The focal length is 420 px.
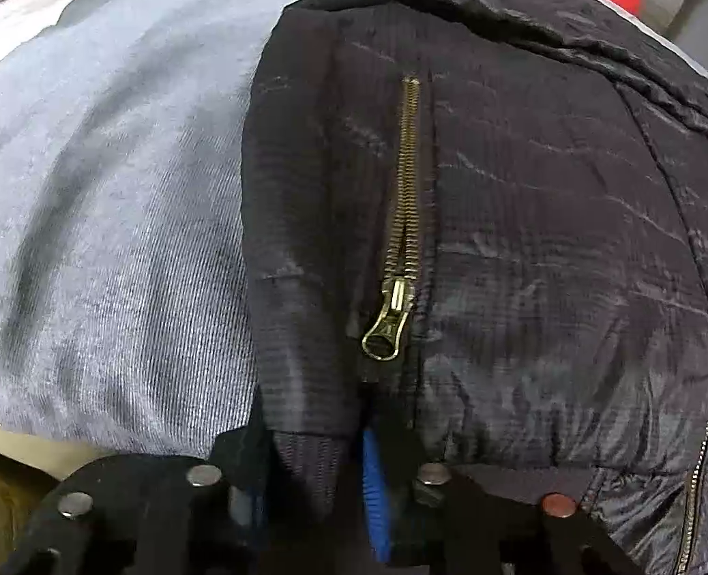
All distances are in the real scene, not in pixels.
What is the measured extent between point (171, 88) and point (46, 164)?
0.248ft

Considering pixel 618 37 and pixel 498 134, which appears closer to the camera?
pixel 498 134

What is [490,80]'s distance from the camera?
0.687 ft

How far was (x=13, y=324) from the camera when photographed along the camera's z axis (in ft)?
0.42

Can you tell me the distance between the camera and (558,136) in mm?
191

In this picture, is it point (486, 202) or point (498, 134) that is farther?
point (498, 134)

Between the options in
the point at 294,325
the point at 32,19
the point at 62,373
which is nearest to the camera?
the point at 294,325

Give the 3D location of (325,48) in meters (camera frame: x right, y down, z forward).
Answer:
(-0.012, -0.119, 0.187)

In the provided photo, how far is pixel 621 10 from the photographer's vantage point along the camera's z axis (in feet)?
1.72

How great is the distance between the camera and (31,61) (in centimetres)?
19.8

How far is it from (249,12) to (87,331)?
0.22 m

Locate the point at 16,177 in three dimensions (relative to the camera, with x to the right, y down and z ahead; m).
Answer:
(-0.163, -0.055, 0.151)

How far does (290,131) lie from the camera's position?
0.14 metres

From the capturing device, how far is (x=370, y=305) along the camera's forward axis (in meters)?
0.13

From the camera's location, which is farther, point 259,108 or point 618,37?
point 618,37

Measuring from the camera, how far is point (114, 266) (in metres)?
0.14

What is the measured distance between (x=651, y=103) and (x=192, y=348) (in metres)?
0.36

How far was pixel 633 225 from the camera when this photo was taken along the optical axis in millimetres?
164

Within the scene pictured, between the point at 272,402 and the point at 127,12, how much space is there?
0.30 meters

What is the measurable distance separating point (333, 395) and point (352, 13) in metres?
0.23

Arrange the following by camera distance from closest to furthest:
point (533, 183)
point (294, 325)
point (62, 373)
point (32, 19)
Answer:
point (294, 325)
point (62, 373)
point (533, 183)
point (32, 19)

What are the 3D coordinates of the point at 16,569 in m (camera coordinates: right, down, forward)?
(-0.053, 0.046, 0.039)

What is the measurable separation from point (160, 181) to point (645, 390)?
0.21 m
